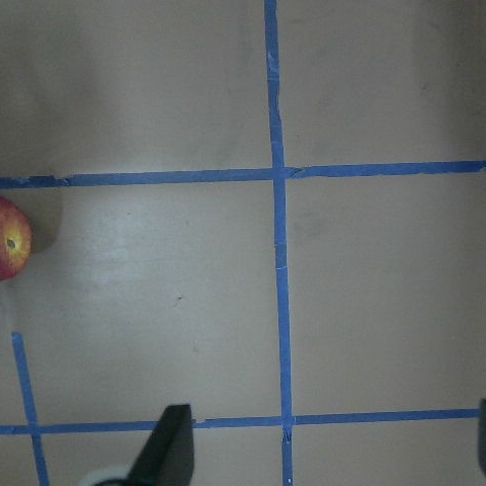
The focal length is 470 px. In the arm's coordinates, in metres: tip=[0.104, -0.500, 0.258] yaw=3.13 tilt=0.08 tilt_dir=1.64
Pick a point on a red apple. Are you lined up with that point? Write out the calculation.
Red apple: pixel (2, 233)
Where the gripper would land: (310, 257)
Gap right in the image ~ -0.237 m
Gap up in the image ~ 0.034 m
Image right, in the arm's axes = (cos(yaw), sin(yaw)) = (cos(3.13), sin(3.13)) = (-1.000, 0.012)
Image up, in the arm's axes = (-sin(yaw), cos(yaw)) = (-0.012, -1.000)
Move = gap right * image right + gap up * image up = -0.237 * (-1.000, 0.012) + 0.034 * (-0.012, -1.000) = (0.237, -0.037) m
Target = tip + move = (0.104, -0.500) + (0.237, -0.037) = (0.341, -0.537) m
Distance to move = sqrt(0.237**2 + (-0.037)**2) = 0.240 m
Lined up (within 0.02 m)? 0.240 >= 0.02, so no
